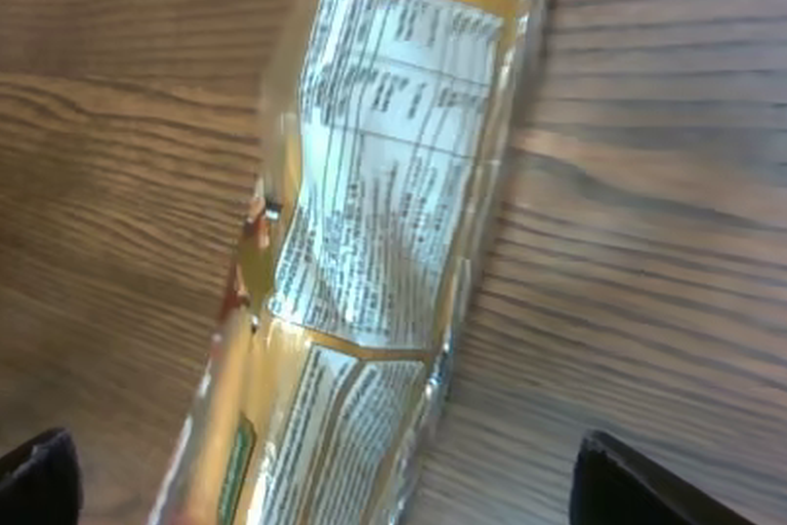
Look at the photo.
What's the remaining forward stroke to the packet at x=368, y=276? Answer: 6.1 centimeters
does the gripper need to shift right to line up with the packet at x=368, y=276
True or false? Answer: True
